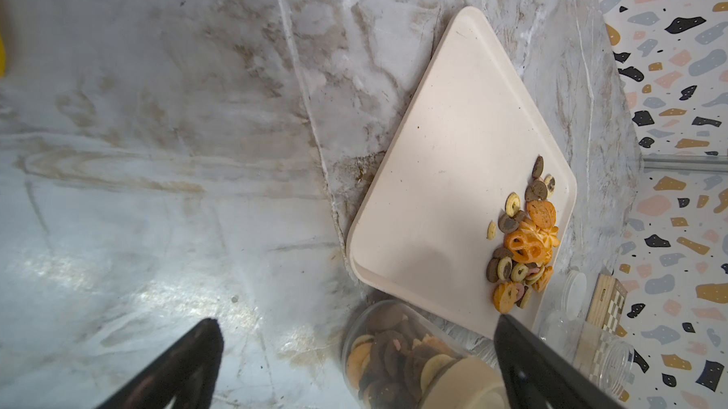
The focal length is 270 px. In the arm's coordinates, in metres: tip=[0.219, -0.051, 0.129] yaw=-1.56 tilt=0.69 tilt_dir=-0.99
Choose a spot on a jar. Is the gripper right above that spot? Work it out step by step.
Jar: pixel (408, 367)
Where the gripper would land: (264, 236)
Error right in the picture ≈ 0.076 m
Error up in the picture ≈ -0.086 m
Picture right, in the arm's axes = (cos(yaw), sin(yaw)) = (cos(-1.56), sin(-1.56)) = (0.011, -1.000)
Picture up, in the arm's axes = (-sin(yaw), cos(yaw)) = (1.000, 0.011)
Move = error right · picture right + error up · picture up = 0.076 · (0.011, -1.000) + (-0.086) · (1.000, 0.011) = (-0.085, -0.077) m
Target = tip + move = (0.219, -0.051) + (-0.085, -0.077) = (0.134, -0.128) m
Length of the move = √((-0.085)² + (-0.077)²) = 0.115 m
Lined up (within 0.02 m)? 0.115 ≥ 0.02, so no
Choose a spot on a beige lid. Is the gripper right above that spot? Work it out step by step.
Beige lid: pixel (470, 387)
Where the gripper would land: (264, 236)
Error right in the picture ≈ 0.088 m
Error up in the picture ≈ -0.077 m
Picture right, in the arm's axes = (cos(yaw), sin(yaw)) = (cos(-1.56), sin(-1.56)) = (0.011, -1.000)
Picture up, in the arm's axes = (-sin(yaw), cos(yaw)) = (1.000, 0.011)
Move = error right · picture right + error up · picture up = 0.088 · (0.011, -1.000) + (-0.077) · (1.000, 0.011) = (-0.076, -0.089) m
Target = tip + move = (0.219, -0.051) + (-0.076, -0.089) = (0.143, -0.140) m
Length of the move = √((-0.076)² + (-0.089)²) = 0.117 m
Lined up (within 0.02 m)? 0.117 ≥ 0.02, so no
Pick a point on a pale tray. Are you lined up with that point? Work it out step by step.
Pale tray: pixel (472, 137)
Where the gripper would land: (264, 236)
Error right in the picture ≈ 0.225 m
Error up in the picture ≈ 0.065 m
Picture right, in the arm's axes = (cos(yaw), sin(yaw)) = (cos(-1.56), sin(-1.56)) = (0.011, -1.000)
Picture up, in the arm's axes = (-sin(yaw), cos(yaw)) = (1.000, 0.011)
Move = error right · picture right + error up · picture up = 0.225 · (0.011, -1.000) + 0.065 · (1.000, 0.011) = (0.067, -0.224) m
Target = tip + move = (0.219, -0.051) + (0.067, -0.224) = (0.286, -0.275) m
Length of the move = √(0.067² + (-0.224)²) = 0.234 m
Lined up (within 0.02 m)? 0.234 ≥ 0.02, so no
